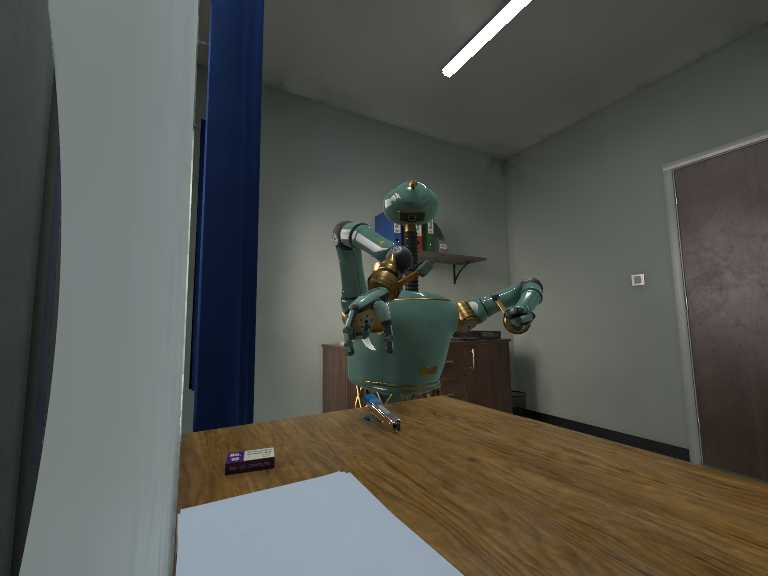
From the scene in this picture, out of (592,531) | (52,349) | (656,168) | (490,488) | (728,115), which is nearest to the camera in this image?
(592,531)

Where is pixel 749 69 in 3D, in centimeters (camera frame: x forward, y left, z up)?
(211.8, -224.4, 134.1)

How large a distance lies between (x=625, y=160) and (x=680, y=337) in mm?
1390

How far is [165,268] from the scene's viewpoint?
0.078 metres

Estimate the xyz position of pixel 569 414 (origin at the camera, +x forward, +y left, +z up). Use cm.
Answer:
(302.7, -162.7, -110.9)

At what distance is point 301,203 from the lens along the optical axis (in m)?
2.581

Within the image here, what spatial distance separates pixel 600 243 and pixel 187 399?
10.672 feet

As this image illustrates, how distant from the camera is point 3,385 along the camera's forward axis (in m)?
0.514

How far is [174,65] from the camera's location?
3.15 inches

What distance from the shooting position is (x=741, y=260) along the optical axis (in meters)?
2.120

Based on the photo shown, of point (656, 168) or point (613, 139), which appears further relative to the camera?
point (613, 139)

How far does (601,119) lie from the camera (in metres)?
2.880

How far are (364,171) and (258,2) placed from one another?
1892 millimetres

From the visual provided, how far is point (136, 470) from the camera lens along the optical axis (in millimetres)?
42

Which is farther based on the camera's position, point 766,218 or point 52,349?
point 766,218

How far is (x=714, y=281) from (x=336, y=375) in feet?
8.286

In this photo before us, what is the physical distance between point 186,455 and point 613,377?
312.4cm

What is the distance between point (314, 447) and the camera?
1.488 feet

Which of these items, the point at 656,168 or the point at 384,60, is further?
the point at 656,168

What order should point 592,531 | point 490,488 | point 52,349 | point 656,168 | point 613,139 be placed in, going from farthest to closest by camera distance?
point 613,139
point 656,168
point 52,349
point 490,488
point 592,531

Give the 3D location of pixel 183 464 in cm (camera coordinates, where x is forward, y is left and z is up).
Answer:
(40.4, 23.5, -20.7)

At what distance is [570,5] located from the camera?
1929 mm

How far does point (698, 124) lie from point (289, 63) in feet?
9.142
